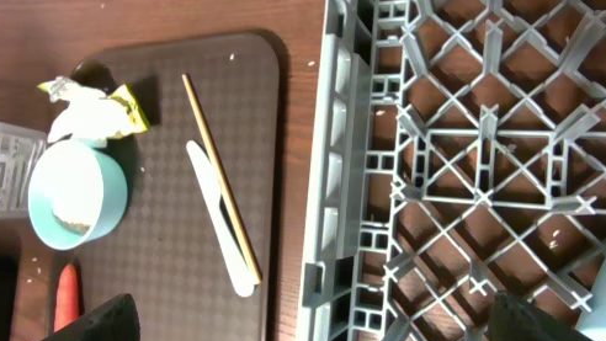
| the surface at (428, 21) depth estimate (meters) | 0.345 |
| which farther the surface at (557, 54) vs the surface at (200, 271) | surface at (200, 271) |
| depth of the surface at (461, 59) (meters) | 0.332 |
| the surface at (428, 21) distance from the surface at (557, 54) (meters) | 0.106 |
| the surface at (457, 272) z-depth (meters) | 0.319 |
